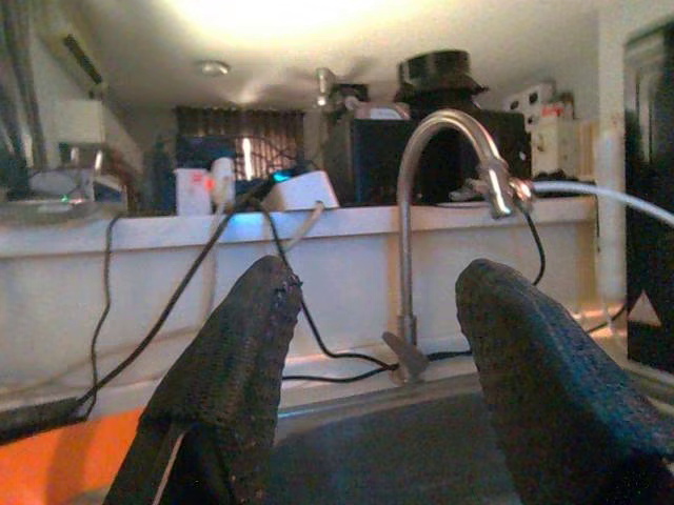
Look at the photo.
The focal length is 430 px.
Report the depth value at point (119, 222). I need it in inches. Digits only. 18.7
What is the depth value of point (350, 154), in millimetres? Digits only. 669
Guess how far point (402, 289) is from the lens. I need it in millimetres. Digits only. 558
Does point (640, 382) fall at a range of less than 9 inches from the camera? no
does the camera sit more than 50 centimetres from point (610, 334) yes
